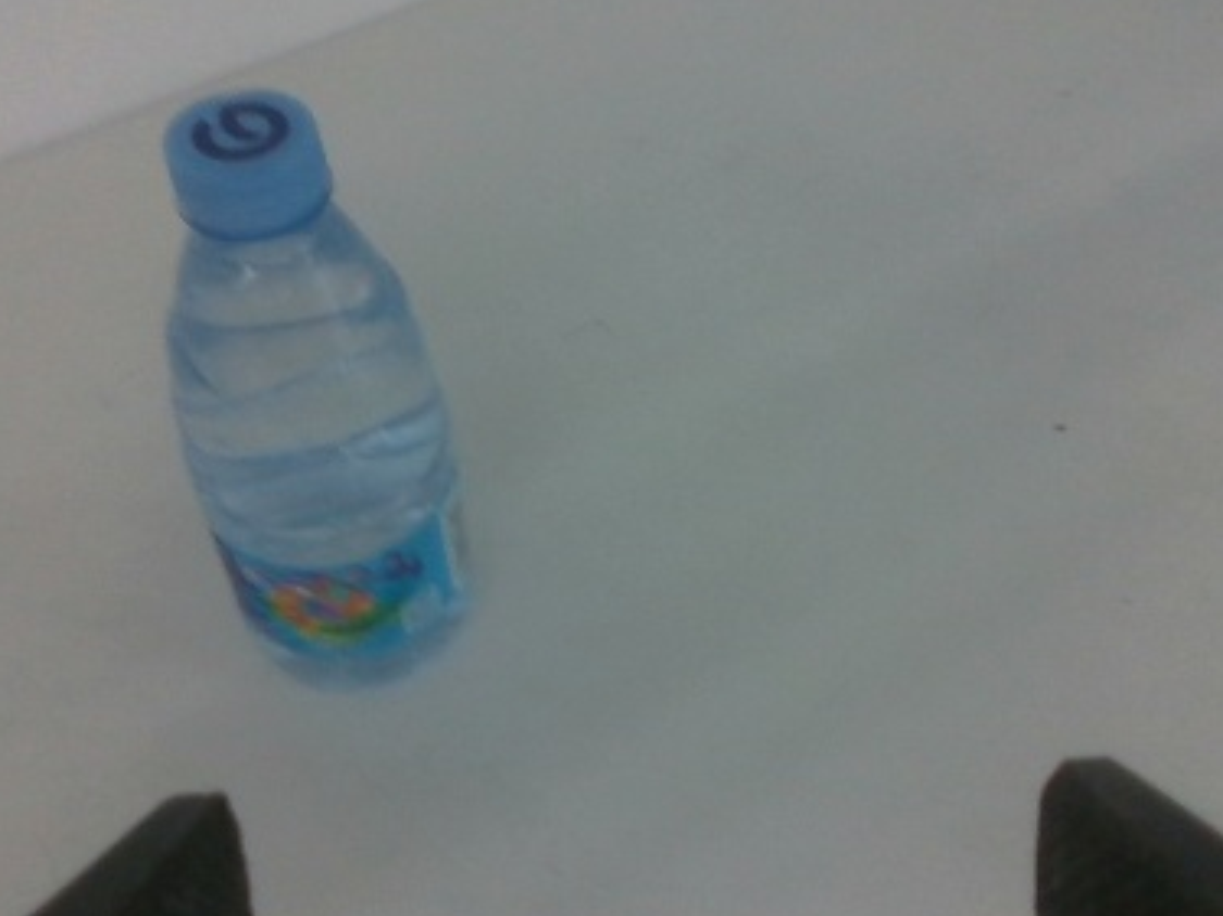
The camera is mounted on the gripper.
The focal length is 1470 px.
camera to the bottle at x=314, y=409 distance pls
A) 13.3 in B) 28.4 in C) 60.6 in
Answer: A) 13.3 in
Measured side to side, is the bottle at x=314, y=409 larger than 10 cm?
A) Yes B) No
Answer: B) No
